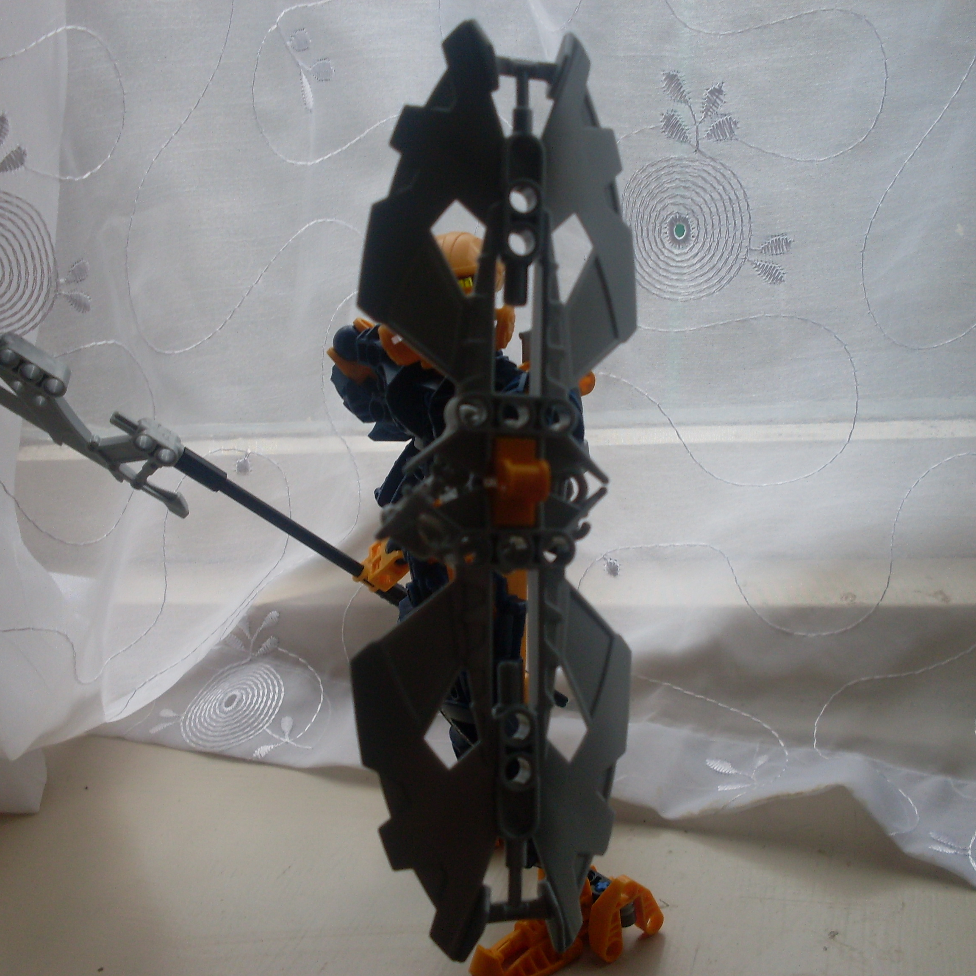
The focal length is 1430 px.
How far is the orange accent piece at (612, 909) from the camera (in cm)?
46.8
